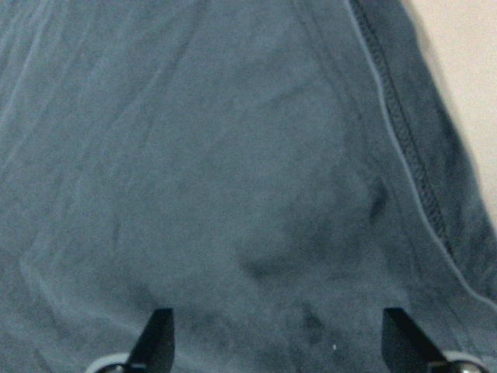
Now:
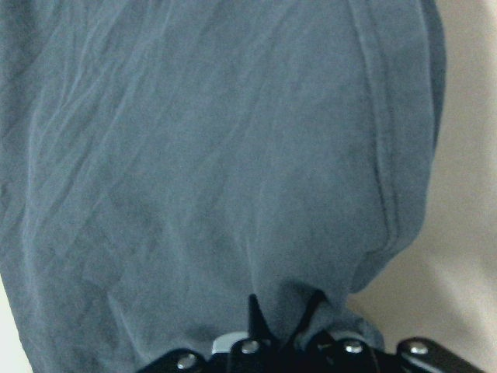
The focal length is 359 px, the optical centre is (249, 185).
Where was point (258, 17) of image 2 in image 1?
out of view
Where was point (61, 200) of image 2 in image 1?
out of view
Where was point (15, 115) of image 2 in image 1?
out of view
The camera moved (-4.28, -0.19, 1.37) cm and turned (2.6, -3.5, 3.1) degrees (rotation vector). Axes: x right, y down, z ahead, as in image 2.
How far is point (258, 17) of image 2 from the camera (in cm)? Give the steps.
Same point in image 1: out of view, so can't triangulate
Depth ≈ 23.6 cm
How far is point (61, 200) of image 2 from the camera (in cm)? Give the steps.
Same point in image 1: out of view, so can't triangulate
Depth ≈ 32.0 cm
